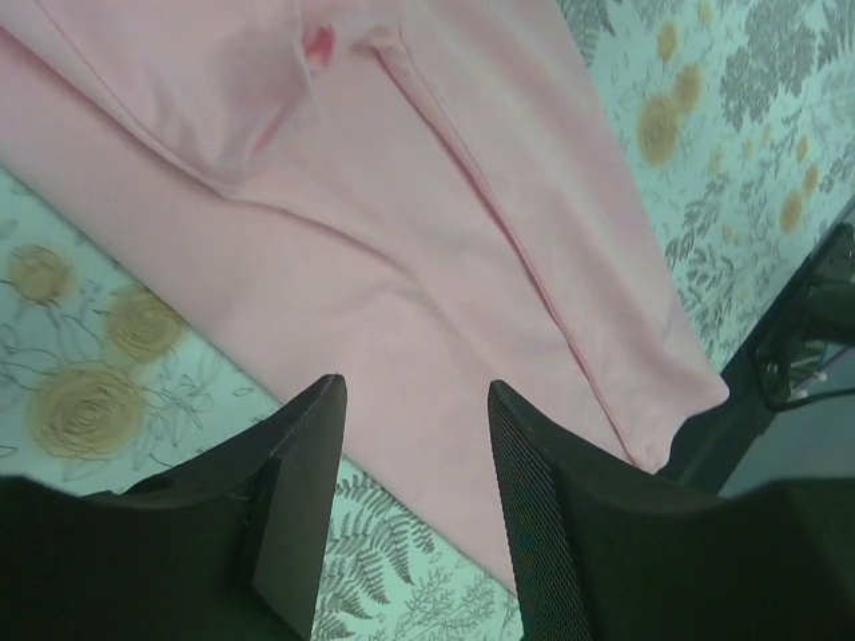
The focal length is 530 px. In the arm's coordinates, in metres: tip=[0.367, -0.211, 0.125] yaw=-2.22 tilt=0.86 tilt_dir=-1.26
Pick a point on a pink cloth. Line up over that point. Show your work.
Pink cloth: at (429, 230)
Where the gripper would land: (284, 324)
Error right in the image ≈ 0.078 m
Error up in the image ≈ 0.041 m
Image right, in the arm's axes = (cos(yaw), sin(yaw)) = (cos(-2.22), sin(-2.22)) = (-0.605, -0.797)
Image up, in the arm's axes = (-sin(yaw), cos(yaw)) = (0.797, -0.605)
Move = error right * image right + error up * image up = 0.078 * (-0.605, -0.797) + 0.041 * (0.797, -0.605) = (-0.015, -0.087) m
Goal = tip + move = (0.367, -0.211) + (-0.015, -0.087) = (0.352, -0.298) m
Distance to move = sqrt((-0.015)^2 + (-0.087)^2) = 0.088 m
Lined up before moving (within 0.02 m)? 0.088 >= 0.02, so no
